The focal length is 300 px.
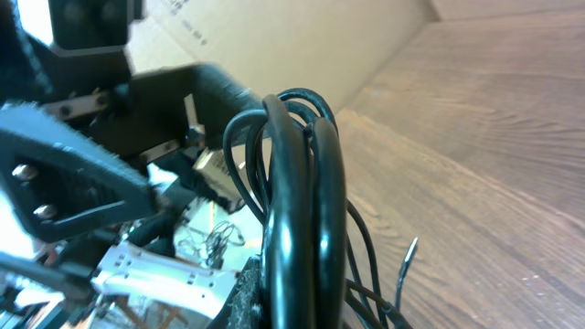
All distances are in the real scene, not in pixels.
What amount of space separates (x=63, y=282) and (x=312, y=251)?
45.9 centimetres

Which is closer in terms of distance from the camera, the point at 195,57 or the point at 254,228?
the point at 195,57

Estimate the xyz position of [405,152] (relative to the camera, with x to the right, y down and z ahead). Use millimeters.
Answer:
(244, -23, 628)

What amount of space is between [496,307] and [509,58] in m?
0.50

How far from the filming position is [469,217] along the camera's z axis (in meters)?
0.44

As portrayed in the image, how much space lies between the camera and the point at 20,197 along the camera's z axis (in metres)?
0.13

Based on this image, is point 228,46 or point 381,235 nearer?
point 381,235

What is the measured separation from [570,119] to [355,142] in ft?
1.40

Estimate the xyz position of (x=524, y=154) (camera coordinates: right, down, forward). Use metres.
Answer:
(0.352, -0.012, 0.442)

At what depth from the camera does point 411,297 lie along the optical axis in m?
0.42

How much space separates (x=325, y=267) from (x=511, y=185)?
47.7 cm

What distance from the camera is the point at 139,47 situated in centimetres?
78.0

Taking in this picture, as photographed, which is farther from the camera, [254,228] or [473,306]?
[254,228]

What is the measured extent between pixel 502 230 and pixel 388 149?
30.5 centimetres

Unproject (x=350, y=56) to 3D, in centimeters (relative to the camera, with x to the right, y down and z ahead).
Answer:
(18.8, -33.3, 92.2)

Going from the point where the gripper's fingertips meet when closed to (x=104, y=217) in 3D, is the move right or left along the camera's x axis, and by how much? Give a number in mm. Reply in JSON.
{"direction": "left", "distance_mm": 81}

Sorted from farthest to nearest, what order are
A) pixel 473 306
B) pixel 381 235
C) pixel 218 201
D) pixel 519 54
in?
pixel 218 201, pixel 519 54, pixel 381 235, pixel 473 306

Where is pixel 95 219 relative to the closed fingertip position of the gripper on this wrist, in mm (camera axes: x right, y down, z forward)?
(-85, -10, 34)

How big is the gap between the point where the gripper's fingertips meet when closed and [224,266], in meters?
2.66

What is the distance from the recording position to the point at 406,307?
1.374 ft

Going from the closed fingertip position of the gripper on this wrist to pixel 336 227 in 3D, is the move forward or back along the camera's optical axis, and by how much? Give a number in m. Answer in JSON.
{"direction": "back", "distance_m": 0.023}

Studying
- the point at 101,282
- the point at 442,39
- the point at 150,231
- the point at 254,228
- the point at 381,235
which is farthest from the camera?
the point at 254,228

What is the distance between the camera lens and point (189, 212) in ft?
12.40

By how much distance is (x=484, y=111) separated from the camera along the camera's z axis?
0.55 metres

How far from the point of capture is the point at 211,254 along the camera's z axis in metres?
2.81

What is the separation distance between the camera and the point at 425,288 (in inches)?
16.47

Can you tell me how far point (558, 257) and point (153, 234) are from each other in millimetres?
2064
